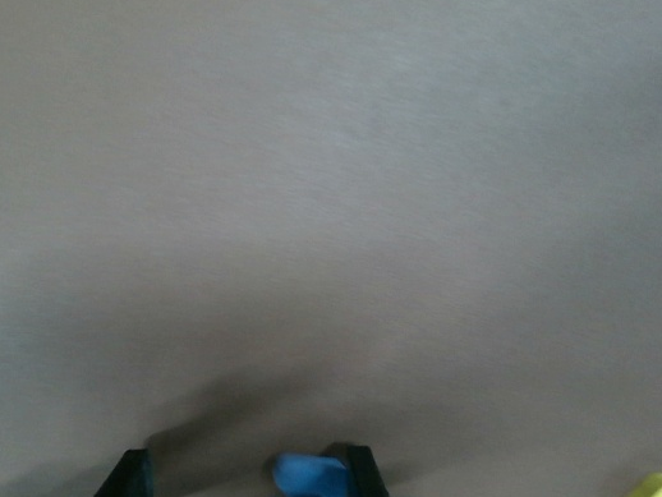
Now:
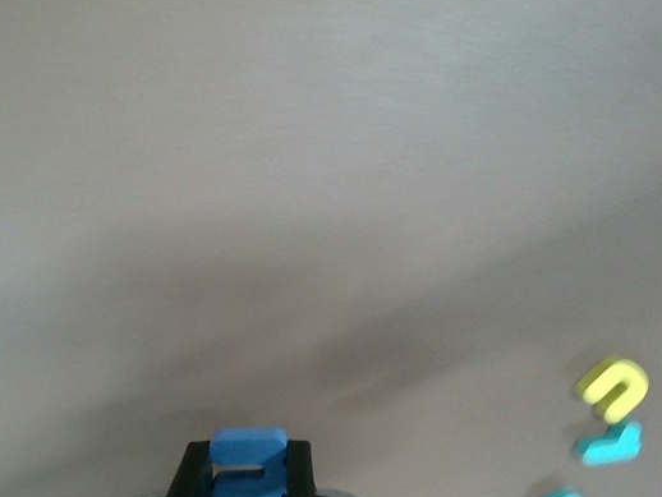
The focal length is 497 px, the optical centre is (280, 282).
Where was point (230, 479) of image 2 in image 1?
moved
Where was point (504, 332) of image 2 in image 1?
[512, 444]
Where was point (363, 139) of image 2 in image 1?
[309, 192]
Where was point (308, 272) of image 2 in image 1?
[241, 373]
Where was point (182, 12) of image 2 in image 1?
[53, 26]
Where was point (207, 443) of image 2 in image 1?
on the gripper
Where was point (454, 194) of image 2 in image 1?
[435, 262]
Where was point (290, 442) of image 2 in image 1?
on the gripper
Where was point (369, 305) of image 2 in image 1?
[328, 415]
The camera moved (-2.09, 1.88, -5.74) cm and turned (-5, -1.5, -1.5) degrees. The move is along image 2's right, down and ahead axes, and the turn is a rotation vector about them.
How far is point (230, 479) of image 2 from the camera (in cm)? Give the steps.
Same point in image 1: it moved, so can't triangulate
Depth ≈ 14.7 cm
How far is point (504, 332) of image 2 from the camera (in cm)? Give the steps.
Same point in image 1: (512, 444)
Lens distortion: small
Corrected for the turn = (512, 444) rotated by (5, 1.5, 1.5) degrees = (518, 405)
Shift in y = 405 − 332 = 73 px
Pixels from centre = 405 − 282 = 123 px
Depth = (focal length × move down − pixels from centre × move ahead) ÷ shift = (497 × 1.88 − 123 × (-5.74)) ÷ 73 = (934.36 − (-706.02)) ÷ 73 = 1640.38 ÷ 73 = 22.5 cm
